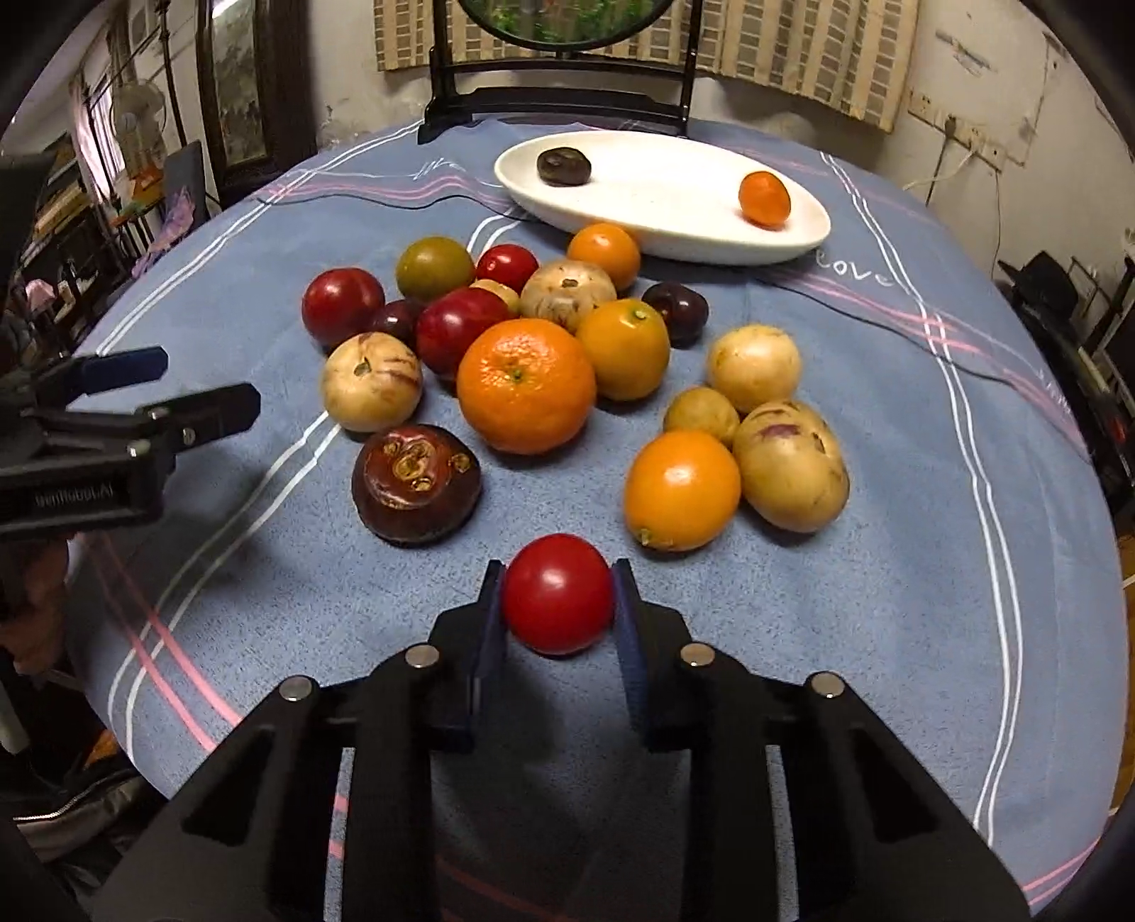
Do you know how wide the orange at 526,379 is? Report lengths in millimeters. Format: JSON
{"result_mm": 43}
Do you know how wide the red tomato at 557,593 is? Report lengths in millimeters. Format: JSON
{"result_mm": 28}
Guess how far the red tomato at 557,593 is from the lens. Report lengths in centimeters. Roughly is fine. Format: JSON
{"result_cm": 10}
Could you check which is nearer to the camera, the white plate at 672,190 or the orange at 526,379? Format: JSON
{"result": "orange"}
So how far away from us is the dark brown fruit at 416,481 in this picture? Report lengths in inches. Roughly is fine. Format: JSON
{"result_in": 5}
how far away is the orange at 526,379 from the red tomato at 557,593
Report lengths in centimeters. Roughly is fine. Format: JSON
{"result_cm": 6}
